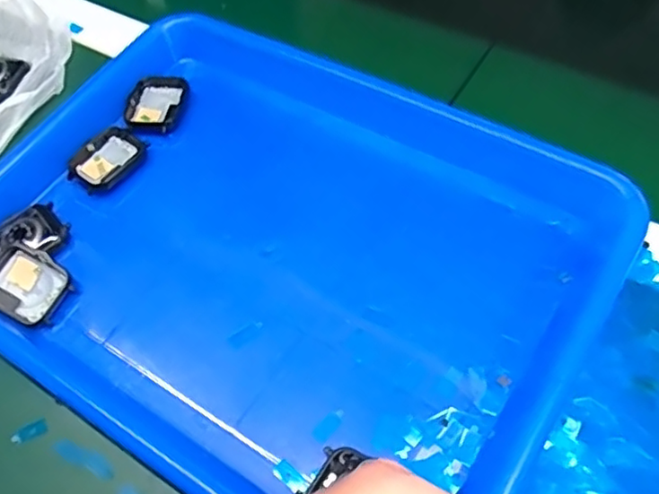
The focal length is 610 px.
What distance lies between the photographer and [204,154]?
0.38 m

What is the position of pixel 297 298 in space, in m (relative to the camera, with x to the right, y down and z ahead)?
(-0.017, 0.028, 0.324)

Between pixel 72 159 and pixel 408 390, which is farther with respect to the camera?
pixel 72 159

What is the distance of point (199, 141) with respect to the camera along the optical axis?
1.259ft

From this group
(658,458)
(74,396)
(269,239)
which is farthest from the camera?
(269,239)

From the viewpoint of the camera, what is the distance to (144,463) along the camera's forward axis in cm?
28.3

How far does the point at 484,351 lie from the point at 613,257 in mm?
77

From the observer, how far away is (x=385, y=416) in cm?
28.9

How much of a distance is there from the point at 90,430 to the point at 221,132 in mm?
196

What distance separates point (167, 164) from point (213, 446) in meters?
0.18

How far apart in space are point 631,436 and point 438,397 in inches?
3.41

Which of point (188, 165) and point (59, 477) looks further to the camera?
point (188, 165)

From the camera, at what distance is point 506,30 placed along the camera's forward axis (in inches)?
64.52

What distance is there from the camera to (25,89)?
412 millimetres

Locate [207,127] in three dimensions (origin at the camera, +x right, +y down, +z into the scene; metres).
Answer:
(-0.078, -0.076, 0.389)

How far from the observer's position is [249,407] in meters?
0.30

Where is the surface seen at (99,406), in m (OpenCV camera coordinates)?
(-0.117, 0.081, 0.299)

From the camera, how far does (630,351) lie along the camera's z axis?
0.30 m

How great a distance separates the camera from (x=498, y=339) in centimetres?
30.9

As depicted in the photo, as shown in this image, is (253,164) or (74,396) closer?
(74,396)

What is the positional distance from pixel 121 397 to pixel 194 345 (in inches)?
1.76

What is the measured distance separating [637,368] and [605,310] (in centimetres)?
3.6

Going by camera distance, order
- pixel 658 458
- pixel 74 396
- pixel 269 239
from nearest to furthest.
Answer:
pixel 658 458 → pixel 74 396 → pixel 269 239
